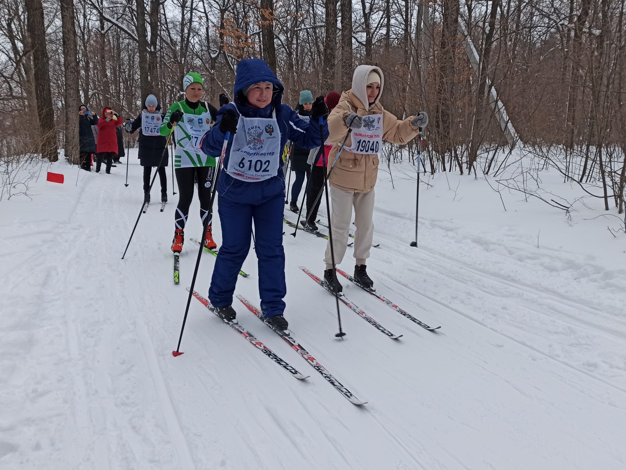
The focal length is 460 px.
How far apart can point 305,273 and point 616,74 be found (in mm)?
4781

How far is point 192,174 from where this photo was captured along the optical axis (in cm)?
577

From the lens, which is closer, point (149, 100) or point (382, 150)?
point (149, 100)

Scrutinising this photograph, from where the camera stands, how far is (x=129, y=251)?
5860mm

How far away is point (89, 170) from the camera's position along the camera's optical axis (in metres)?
13.7

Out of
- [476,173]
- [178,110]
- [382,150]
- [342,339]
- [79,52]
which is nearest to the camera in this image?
[342,339]

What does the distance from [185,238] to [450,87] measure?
544 centimetres

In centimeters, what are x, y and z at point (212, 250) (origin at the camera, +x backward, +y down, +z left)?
(-592, 19, 128)

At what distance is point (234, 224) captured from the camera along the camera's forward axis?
3.70 metres

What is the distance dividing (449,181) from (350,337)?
5646mm

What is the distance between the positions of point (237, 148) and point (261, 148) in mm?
179

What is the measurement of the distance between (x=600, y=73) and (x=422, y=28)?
12.7 ft

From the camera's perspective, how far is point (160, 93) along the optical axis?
25.3 meters

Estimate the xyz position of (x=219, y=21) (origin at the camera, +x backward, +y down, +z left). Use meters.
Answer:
(-28.47, -13.18, 5.75)

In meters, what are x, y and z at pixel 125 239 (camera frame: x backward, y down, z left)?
(-6.39, 0.07, 2.56)

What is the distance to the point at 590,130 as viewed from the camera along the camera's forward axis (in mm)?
6665

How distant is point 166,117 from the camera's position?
19.1ft

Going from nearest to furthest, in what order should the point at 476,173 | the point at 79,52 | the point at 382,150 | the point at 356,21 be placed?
the point at 476,173 → the point at 382,150 → the point at 356,21 → the point at 79,52

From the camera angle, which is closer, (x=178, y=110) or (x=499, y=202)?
(x=178, y=110)

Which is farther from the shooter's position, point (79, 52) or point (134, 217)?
point (79, 52)

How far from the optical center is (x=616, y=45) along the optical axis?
5.65 meters

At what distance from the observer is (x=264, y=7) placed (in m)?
11.0

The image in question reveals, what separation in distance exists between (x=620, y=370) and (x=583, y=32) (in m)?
5.43
